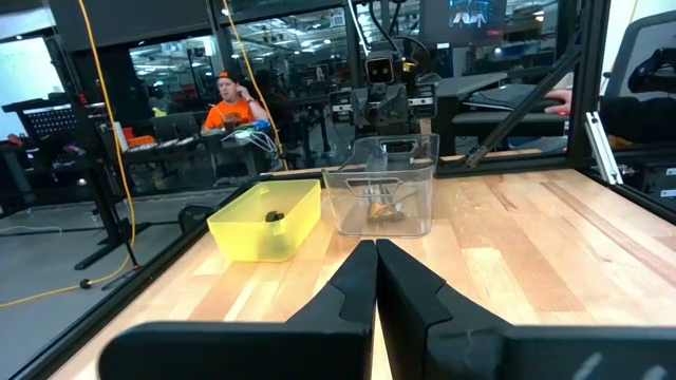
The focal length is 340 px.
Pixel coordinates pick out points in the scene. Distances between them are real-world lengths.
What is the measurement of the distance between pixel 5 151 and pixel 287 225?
4.443 meters

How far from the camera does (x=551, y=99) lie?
0.891 metres

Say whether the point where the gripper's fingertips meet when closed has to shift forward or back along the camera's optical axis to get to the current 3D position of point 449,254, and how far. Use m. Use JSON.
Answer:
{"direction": "forward", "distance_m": 0.341}

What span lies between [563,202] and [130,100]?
4.046 meters

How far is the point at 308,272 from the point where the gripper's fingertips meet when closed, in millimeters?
363

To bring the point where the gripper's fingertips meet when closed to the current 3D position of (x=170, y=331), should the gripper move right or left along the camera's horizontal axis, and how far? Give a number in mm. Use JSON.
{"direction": "left", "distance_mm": 28}

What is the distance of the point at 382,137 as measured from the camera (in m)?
0.681

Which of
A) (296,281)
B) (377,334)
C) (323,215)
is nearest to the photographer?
(377,334)

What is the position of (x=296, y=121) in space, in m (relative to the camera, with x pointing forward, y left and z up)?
(3.545, 0.462, 0.743)

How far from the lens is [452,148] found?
1049 millimetres

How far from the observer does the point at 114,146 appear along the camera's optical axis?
211.9cm

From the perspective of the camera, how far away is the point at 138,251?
8.627ft

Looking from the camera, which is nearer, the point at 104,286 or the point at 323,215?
the point at 323,215

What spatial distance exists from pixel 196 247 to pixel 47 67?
4104 millimetres

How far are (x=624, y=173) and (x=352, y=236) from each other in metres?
0.589

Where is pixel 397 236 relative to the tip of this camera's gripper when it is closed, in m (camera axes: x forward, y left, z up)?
(0.406, -0.075, -0.046)

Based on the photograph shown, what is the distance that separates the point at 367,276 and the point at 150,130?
2982 millimetres

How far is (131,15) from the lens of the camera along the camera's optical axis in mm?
3260

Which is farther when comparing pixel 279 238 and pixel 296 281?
pixel 279 238

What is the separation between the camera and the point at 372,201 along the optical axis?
0.499 m

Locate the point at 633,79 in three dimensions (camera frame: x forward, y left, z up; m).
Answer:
(1.072, -0.926, 0.361)

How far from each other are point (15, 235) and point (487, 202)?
14.524 ft

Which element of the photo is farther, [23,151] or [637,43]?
[23,151]

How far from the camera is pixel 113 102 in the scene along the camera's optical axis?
11.590 ft

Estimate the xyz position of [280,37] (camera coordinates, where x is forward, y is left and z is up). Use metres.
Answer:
(3.380, 0.600, 1.551)

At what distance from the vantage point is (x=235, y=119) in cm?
265.6

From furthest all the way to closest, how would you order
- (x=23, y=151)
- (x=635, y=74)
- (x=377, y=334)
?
(x=23, y=151), (x=635, y=74), (x=377, y=334)
